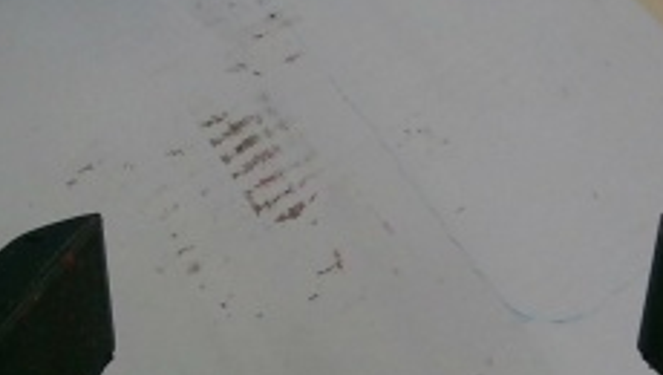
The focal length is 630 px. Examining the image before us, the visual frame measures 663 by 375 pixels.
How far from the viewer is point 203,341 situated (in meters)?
0.277

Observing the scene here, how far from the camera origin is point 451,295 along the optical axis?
29.9cm

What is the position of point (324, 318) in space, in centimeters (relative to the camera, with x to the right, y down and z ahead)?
(-0.3, 6.0, 28.7)

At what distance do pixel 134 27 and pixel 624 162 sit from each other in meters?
0.281

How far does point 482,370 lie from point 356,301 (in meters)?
0.065

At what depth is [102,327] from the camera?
93mm

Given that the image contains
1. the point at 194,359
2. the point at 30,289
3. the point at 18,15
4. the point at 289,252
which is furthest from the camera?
the point at 18,15

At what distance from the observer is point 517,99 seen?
0.356 metres

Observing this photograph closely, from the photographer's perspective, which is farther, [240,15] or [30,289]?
[240,15]

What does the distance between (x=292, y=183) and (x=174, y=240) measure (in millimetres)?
65

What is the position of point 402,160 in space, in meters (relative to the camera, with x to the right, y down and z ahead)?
(0.037, -0.014, 0.331)

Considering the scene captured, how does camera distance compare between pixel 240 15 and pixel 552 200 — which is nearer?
pixel 552 200

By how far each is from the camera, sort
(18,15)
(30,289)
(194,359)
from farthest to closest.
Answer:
(18,15), (194,359), (30,289)

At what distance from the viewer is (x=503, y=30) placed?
0.379 metres

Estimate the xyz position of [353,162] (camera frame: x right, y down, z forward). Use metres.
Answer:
(0.011, -0.013, 0.326)

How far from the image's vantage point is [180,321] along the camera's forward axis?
28.0 cm

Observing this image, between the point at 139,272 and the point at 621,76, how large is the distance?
29.2cm

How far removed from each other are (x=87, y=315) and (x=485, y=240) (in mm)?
253

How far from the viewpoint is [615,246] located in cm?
32.1

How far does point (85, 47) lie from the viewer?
0.343m

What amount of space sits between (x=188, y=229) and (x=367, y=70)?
13.5cm

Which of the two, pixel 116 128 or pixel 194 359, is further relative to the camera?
pixel 116 128

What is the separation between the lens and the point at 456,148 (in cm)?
33.7
